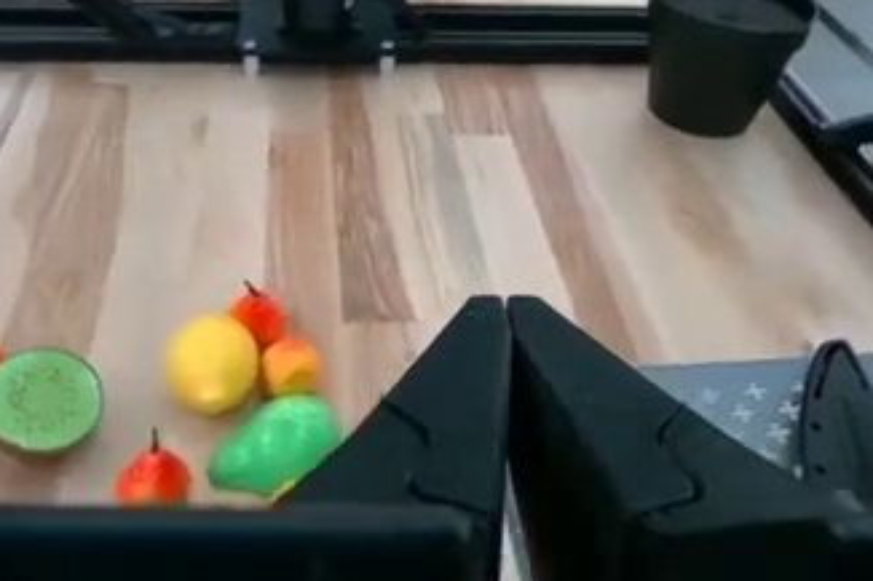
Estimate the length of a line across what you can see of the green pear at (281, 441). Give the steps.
True size ≈ 5.5 cm
Edge pixels: (234, 489), (323, 400)
Size in pixels = √((323 - 234)² + (489 - 400)²) = 126 px
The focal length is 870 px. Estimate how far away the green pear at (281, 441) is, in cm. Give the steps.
Distance = focal length × true size / size in pixels = 870 × 5.5 / 126 = 38.0 cm
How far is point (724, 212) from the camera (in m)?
0.589
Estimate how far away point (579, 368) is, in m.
0.081
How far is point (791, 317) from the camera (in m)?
0.511
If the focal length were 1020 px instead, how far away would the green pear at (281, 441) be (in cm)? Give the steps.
Distance = focal length × true size / size in pixels = 1020 × 5.5 / 126 = 44.5 cm
